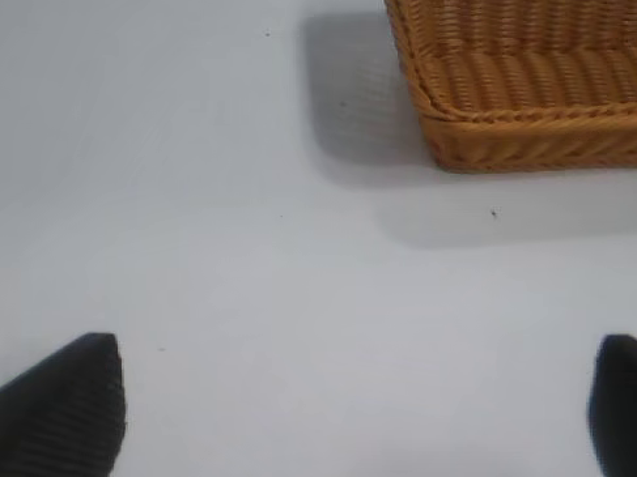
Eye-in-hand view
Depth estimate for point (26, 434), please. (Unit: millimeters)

95 millimeters

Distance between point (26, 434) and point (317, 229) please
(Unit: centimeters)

31.4 centimeters

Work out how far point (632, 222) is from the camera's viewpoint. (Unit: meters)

0.411 meters

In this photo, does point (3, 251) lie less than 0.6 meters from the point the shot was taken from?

yes

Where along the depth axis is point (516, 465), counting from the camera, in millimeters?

325 millimeters

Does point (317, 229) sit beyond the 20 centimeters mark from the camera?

yes

